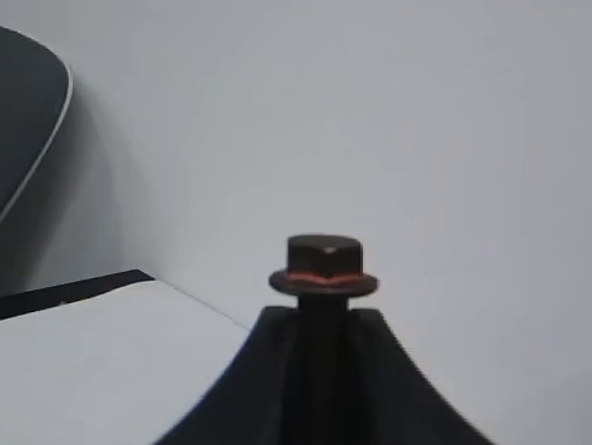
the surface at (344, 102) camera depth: 67 cm
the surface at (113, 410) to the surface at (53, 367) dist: 8 cm
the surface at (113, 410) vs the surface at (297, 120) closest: the surface at (113, 410)
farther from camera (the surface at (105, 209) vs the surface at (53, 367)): the surface at (105, 209)
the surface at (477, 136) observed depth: 60 cm
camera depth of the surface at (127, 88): 83 cm
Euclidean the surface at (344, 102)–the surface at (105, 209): 39 cm
